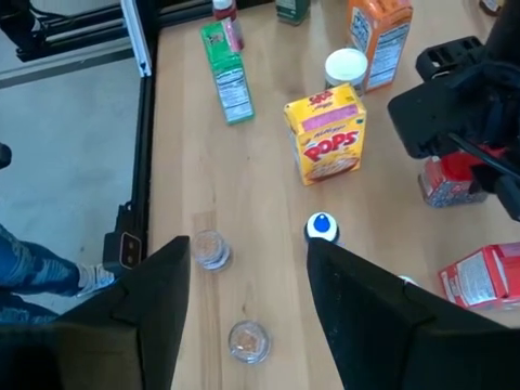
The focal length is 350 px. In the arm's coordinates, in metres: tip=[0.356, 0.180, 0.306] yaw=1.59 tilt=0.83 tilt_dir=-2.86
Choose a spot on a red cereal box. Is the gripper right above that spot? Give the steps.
Red cereal box: pixel (508, 276)
Going straight down, the gripper lands at: (307, 327)
Error right in the image ~ 0.152 m
Error up in the image ~ 0.023 m
Image right, in the arm's axes = (cos(yaw), sin(yaw)) = (cos(1.59), sin(1.59)) = (-0.019, 1.000)
Image up, in the arm's axes = (-sin(yaw), cos(yaw)) = (-1.000, -0.019)
Move = error right * image right + error up * image up = 0.152 * (-0.019, 1.000) + 0.023 * (-1.000, -0.019) = (-0.026, 0.152) m
Target = tip + move = (0.356, 0.180) + (-0.026, 0.152) = (0.330, 0.332) m
Length of the move = sqrt((-0.026)**2 + 0.152**2) = 0.154 m
Lined up (within 0.02 m)? 0.154 >= 0.02, so no
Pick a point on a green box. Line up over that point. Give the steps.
Green box: pixel (224, 57)
Going straight down, the gripper lands at: (307, 327)
Error right in the image ~ -0.060 m
Error up in the image ~ 0.285 m
Image right, in the arm's axes = (cos(yaw), sin(yaw)) = (cos(1.59), sin(1.59)) = (-0.019, 1.000)
Image up, in the arm's axes = (-sin(yaw), cos(yaw)) = (-1.000, -0.019)
Move = error right * image right + error up * image up = -0.060 * (-0.019, 1.000) + 0.285 * (-1.000, -0.019) = (-0.284, -0.065) m
Target = tip + move = (0.356, 0.180) + (-0.284, -0.065) = (0.072, 0.115) m
Length of the move = sqrt((-0.284)**2 + (-0.065)**2) = 0.291 m
Lined up before the move (within 0.02 m)? 0.291 >= 0.02, so no
